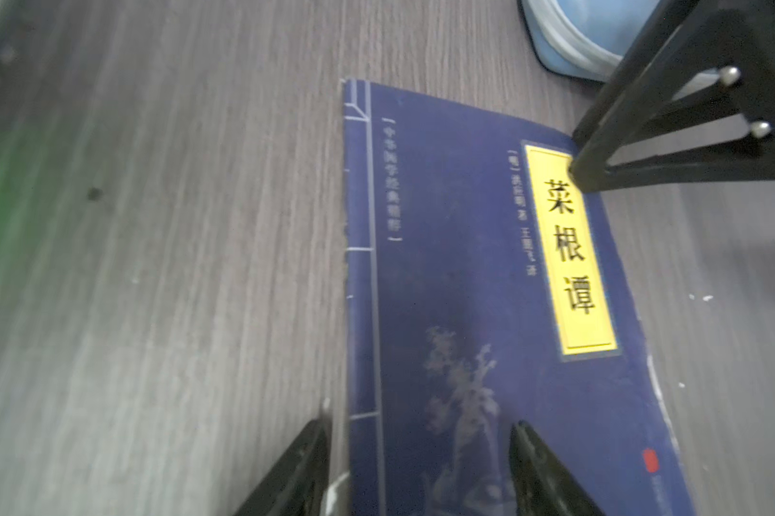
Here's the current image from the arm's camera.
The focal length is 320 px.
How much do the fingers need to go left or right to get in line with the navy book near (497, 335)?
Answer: 1.2 in to the right
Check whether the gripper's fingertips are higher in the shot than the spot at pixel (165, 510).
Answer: yes
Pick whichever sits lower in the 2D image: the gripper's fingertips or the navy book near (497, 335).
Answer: the gripper's fingertips
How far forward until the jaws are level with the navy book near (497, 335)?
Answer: about 1.4 in
